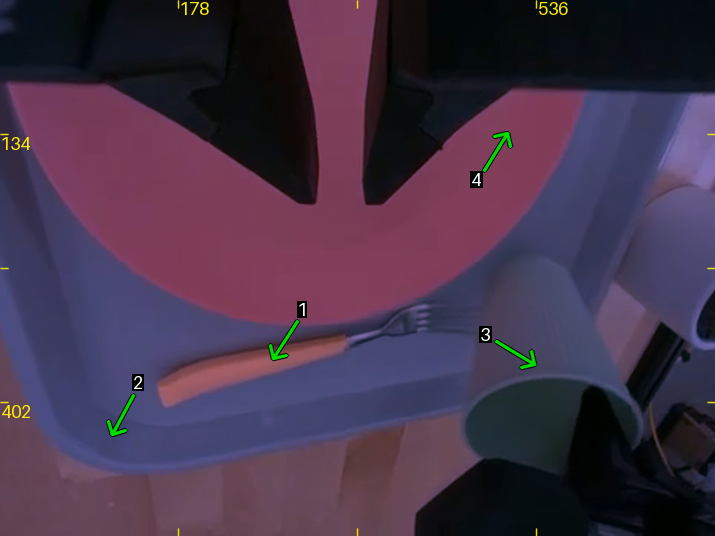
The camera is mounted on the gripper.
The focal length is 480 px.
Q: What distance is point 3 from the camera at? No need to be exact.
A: About 0.21 meters.
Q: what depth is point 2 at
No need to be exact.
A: About 0.30 meters.
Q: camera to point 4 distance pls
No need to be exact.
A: About 0.25 meters.
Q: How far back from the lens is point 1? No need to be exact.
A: About 0.30 meters.
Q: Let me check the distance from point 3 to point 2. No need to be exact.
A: About 0.25 meters.
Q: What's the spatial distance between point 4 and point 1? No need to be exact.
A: About 0.19 meters.
